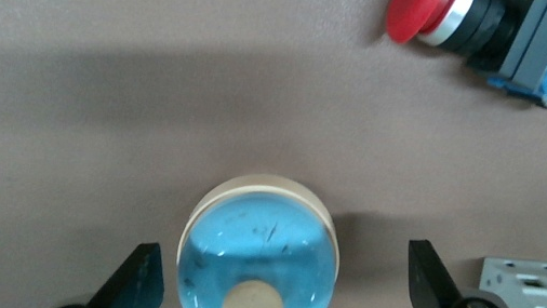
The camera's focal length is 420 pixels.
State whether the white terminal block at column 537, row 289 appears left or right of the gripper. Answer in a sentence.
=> To grasp the white terminal block at column 537, row 289, the jaws have to slide right.
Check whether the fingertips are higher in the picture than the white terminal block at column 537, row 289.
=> Yes.
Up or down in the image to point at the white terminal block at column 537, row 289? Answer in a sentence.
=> To line up on the white terminal block at column 537, row 289, the camera view shows the gripper should go down.
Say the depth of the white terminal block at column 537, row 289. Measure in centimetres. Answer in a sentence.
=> The distance between the lens and the white terminal block at column 537, row 289 is 15.8 centimetres.
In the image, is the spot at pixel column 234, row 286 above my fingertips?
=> No.
